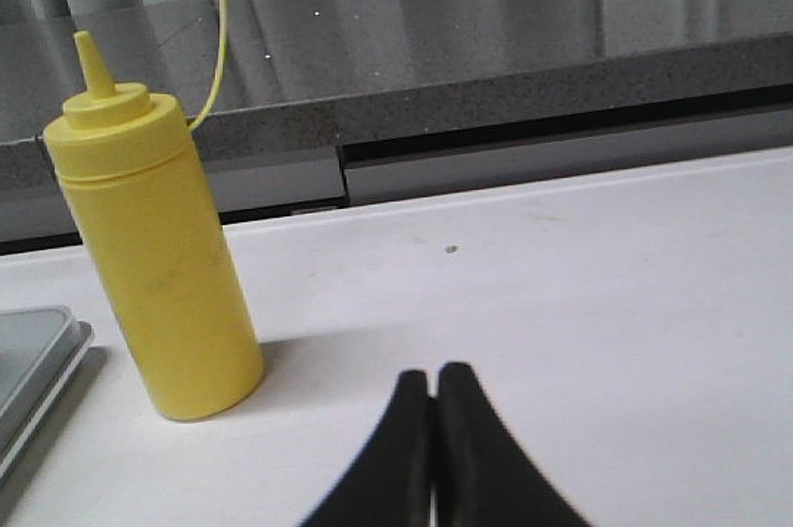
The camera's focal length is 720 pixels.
On which side, left or right, of the fingers is the bottle located at (x=123, y=150)?
Answer:
left
Along the gripper's pointing direction, would the bottle located at (x=123, y=150) lie beyond a 8.9 centimetres advance?
Answer:
yes
